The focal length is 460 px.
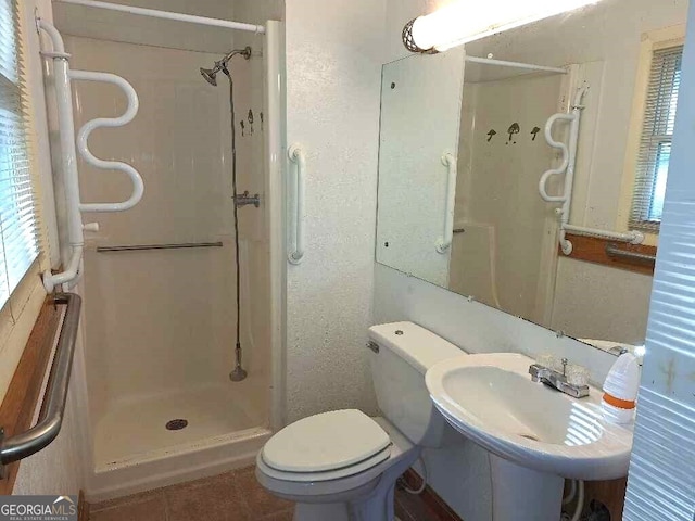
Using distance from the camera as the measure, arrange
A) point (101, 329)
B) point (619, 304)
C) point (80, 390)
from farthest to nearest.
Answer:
1. point (101, 329)
2. point (80, 390)
3. point (619, 304)

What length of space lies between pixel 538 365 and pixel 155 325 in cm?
211

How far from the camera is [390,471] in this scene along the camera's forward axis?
1551mm

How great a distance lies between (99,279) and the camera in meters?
2.41

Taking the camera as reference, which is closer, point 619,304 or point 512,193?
point 619,304

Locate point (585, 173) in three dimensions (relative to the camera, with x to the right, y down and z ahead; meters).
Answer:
(0.63, -0.23, 1.21)

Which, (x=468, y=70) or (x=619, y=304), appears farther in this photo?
(x=468, y=70)

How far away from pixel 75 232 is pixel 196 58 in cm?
140

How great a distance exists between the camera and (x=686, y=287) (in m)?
0.41

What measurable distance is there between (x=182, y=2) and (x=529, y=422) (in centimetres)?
255

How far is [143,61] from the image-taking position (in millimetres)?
2379

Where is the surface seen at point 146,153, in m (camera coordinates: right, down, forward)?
(-1.08, -0.57, 2.45)

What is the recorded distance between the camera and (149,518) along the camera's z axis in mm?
1742

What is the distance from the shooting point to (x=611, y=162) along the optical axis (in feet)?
3.75

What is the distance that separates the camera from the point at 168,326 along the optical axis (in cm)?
262

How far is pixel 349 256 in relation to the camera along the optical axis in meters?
2.02

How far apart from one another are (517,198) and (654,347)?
105cm

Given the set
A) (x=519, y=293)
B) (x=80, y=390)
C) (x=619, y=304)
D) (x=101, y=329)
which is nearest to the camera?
(x=619, y=304)

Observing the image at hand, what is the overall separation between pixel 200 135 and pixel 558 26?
1893 mm

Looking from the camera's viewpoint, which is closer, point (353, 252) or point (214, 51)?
point (353, 252)

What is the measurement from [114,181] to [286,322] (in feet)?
4.06

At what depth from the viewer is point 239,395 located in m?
2.55

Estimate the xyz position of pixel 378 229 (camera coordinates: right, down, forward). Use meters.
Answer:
(0.14, -0.14, 2.04)
